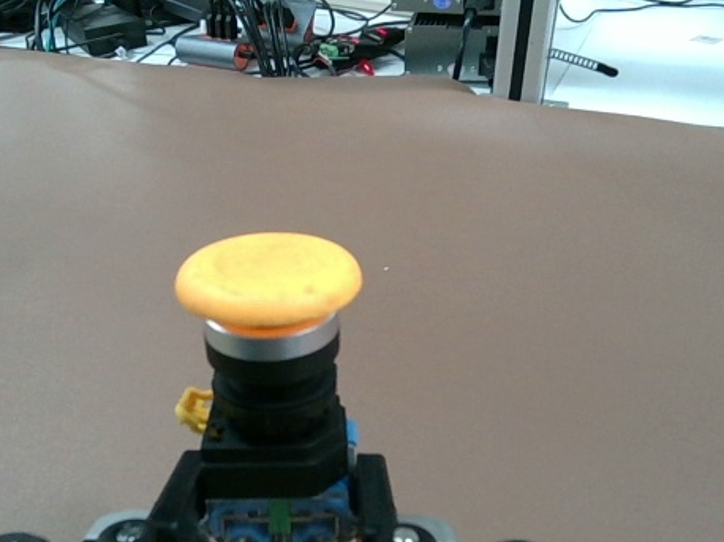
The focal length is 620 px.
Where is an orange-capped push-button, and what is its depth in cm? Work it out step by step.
Pixel: (272, 282)
Opposite edges: (176, 284), (361, 284)
Size in the image = 361 - 176 = 185 px
Actual size ~ 3.6 cm
Depth = focal length * actual size / size in the image = 620 * 3.6 / 185 = 12.1 cm
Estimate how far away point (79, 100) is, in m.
0.64
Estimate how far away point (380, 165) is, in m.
0.47
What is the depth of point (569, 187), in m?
0.42
